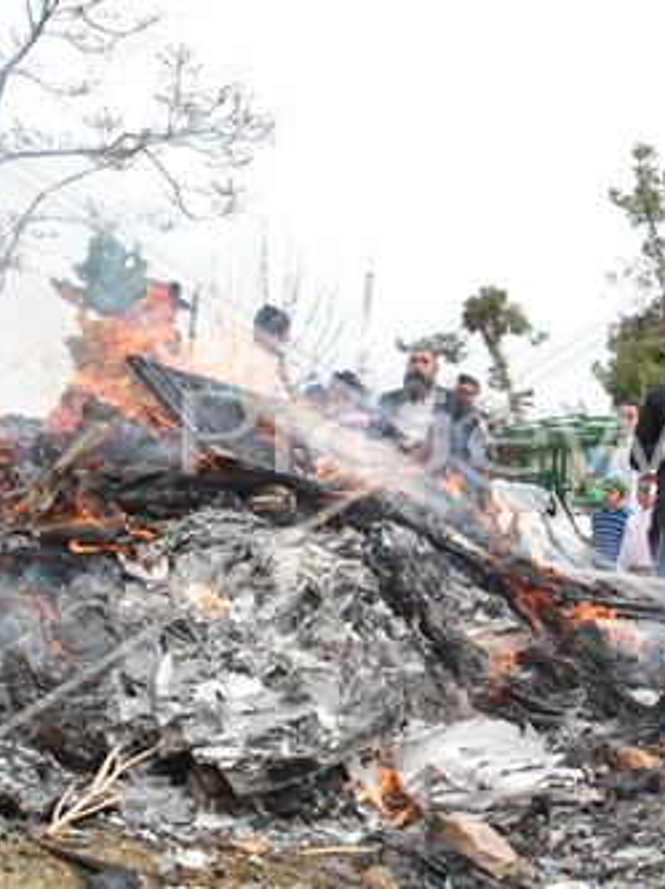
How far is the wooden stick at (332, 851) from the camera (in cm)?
274.4
